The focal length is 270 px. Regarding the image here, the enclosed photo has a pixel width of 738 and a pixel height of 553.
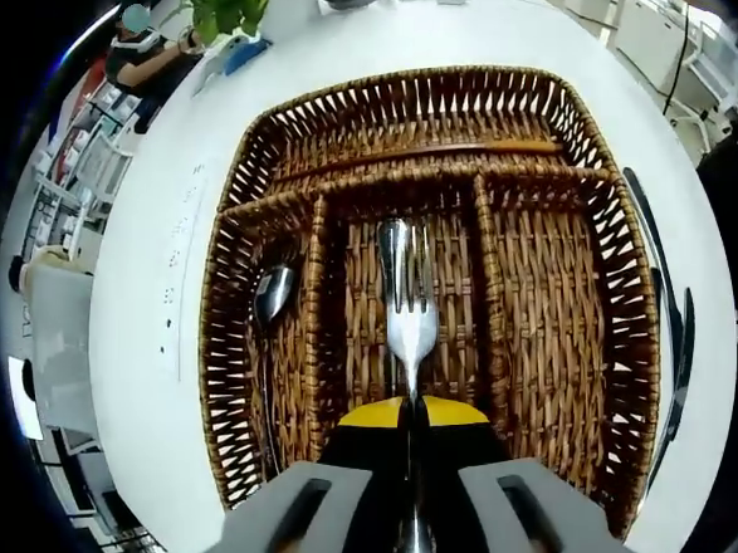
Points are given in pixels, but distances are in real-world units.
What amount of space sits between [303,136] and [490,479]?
0.839 ft

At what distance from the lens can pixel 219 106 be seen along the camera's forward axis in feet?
1.107

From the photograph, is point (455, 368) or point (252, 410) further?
point (252, 410)

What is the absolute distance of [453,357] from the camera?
5.34 inches

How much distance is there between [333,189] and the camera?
5.36 inches

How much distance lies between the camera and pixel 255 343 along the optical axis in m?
0.174

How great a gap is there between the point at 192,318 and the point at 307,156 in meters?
0.184

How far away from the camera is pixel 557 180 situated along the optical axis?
10.7 centimetres

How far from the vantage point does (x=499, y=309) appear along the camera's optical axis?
9.8 centimetres

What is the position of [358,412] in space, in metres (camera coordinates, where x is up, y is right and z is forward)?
(-0.050, -0.005, 0.090)

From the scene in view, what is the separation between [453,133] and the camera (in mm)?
172

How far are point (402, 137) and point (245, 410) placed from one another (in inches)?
9.24

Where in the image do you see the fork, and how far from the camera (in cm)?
[410,307], 12.5 cm

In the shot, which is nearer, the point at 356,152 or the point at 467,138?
the point at 467,138

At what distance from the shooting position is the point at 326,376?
0.130 meters

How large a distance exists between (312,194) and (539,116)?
0.185 metres

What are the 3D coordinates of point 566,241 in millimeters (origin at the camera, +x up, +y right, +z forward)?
(23, 119, 129)

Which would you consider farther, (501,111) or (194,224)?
(194,224)
